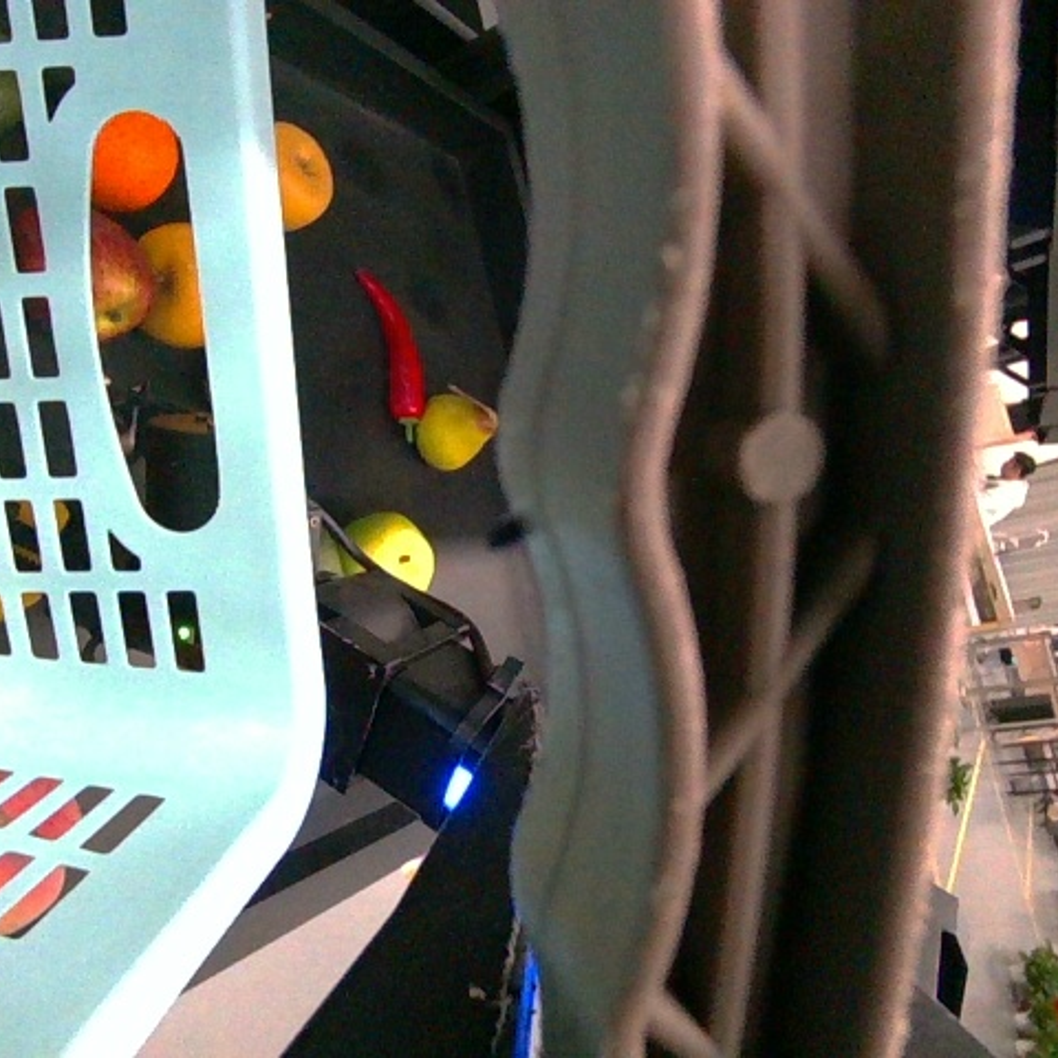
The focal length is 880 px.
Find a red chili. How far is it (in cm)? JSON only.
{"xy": [400, 364], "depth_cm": 78.0}
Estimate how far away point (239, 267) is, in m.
0.219
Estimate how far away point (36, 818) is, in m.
0.213
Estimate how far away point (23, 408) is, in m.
0.222
